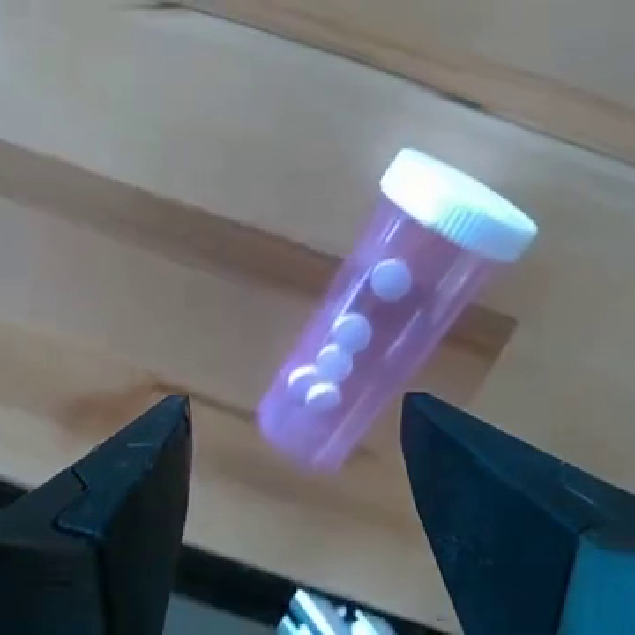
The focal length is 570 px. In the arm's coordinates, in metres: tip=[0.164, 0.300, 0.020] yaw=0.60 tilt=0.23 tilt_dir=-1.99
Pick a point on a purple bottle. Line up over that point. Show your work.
Purple bottle: at (390, 316)
Spot straight below the gripper: (316, 365)
Offset right in the image ≈ 0.015 m
Offset up in the image ≈ 0.013 m
Image right, in the arm's axes = (cos(yaw), sin(yaw)) = (cos(0.60), sin(0.60)) = (0.825, 0.565)
Image up, in the arm's axes = (-sin(yaw), cos(yaw)) = (-0.565, 0.825)
Move = offset right · image right + offset up · image up = 0.015 · (0.825, 0.565) + 0.013 · (-0.565, 0.825) = (0.005, 0.019) m
Goal = tip + move = (0.164, 0.300) + (0.005, 0.019) = (0.169, 0.319) m
Length of the move = √(0.005² + 0.019²) = 0.01965 m
Lined up to begin with (within 0.02 m)? 0.01965 < 0.02, so yes
